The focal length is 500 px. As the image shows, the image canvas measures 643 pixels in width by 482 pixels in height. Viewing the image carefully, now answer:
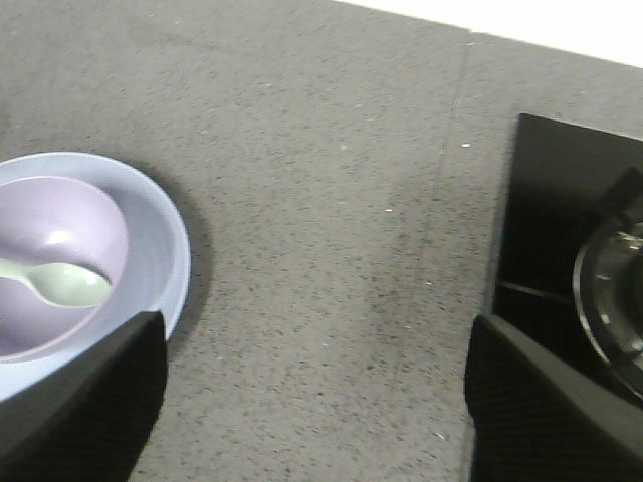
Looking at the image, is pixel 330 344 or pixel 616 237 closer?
pixel 330 344

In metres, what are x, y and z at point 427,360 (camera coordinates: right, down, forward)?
(0.077, 0.099, 0.372)

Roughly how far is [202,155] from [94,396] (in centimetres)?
39.2

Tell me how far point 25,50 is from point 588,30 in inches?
22.81

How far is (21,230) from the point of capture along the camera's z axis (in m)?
0.39

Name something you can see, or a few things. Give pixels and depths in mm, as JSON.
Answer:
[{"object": "burner", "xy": [612, 292], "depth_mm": 386}, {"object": "plate", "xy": [165, 246], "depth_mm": 391}]

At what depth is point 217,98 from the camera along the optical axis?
492mm

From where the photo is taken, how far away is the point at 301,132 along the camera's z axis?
0.47 metres

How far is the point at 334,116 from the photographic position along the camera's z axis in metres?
0.48

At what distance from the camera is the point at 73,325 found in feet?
1.21

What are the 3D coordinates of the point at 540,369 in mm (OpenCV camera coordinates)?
(39, 26, 92)

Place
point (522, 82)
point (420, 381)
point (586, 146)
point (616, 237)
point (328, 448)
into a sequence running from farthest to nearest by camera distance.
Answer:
point (522, 82)
point (586, 146)
point (616, 237)
point (420, 381)
point (328, 448)

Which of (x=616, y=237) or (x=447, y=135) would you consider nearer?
(x=616, y=237)

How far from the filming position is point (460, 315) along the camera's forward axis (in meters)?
0.39

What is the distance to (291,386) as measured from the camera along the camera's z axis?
36.0 cm

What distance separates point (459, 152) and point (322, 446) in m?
0.28

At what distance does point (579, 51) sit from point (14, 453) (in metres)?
0.61

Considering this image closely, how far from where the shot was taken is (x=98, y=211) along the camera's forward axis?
0.38 meters
